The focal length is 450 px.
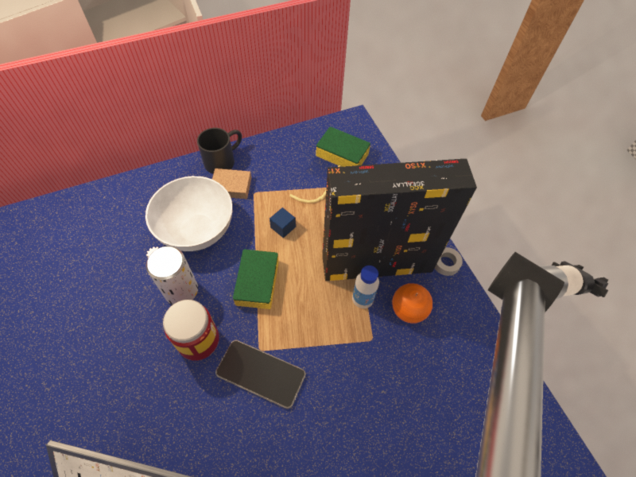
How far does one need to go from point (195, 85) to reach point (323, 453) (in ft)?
2.812

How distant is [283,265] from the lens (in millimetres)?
921

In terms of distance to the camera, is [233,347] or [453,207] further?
[233,347]

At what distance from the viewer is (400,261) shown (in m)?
0.864

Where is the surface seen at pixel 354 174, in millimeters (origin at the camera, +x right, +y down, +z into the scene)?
(56, -97, 684)

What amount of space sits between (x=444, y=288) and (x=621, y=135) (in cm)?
200.3

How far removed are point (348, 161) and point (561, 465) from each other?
70.0 cm

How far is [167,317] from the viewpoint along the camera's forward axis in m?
0.744

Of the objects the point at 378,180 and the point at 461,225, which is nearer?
the point at 378,180

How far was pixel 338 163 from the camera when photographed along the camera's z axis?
3.450 feet

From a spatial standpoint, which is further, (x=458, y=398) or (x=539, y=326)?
(x=458, y=398)

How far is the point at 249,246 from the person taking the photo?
94.3 centimetres

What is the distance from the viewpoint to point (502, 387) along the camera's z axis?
0.447 metres

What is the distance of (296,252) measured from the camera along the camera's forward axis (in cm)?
93.7

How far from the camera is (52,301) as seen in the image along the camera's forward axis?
87.0 centimetres

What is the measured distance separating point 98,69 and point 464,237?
1534 millimetres

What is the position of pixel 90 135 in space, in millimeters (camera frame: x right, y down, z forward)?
(-548, -248, 1088)
